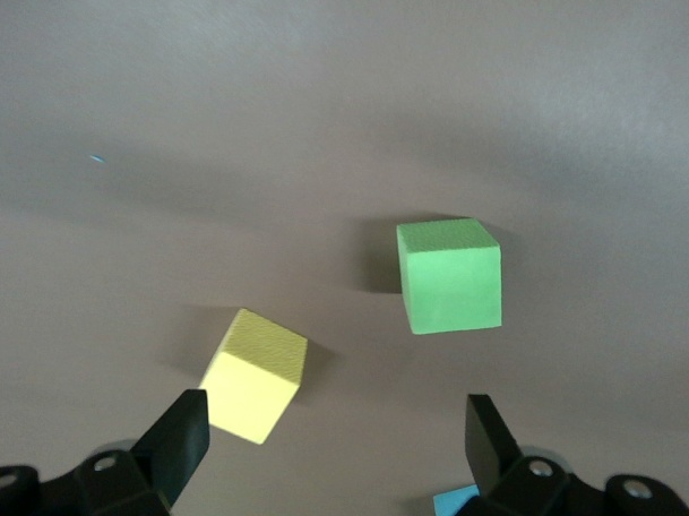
A robot computes the horizontal offset from the green block at (449,275) to the yellow block at (252,375) in image pixels, with x increasing rightward. Is that offset positive or negative?
negative
In a mirrored copy of this image, which would be further right, the green block at (449,275) or the yellow block at (252,375)?
the yellow block
